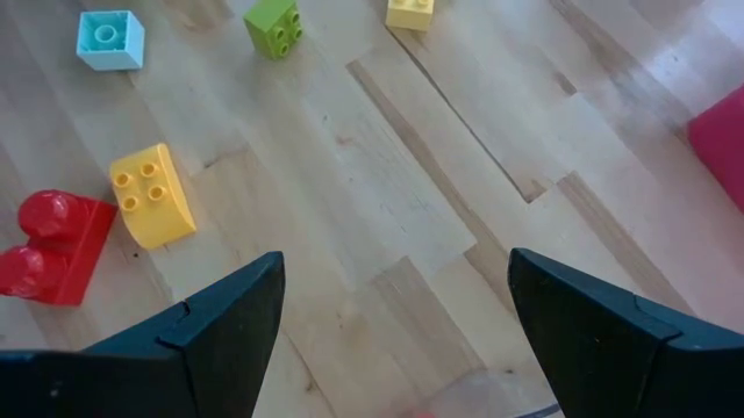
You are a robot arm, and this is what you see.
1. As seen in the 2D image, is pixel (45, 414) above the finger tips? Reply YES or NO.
NO
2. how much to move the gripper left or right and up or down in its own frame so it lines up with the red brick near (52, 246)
19.0 cm to the left, 3.9 cm down
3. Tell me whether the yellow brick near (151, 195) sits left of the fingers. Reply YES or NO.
YES
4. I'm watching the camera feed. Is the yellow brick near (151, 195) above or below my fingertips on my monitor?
above
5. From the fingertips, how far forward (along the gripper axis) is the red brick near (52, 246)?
~9.4 cm
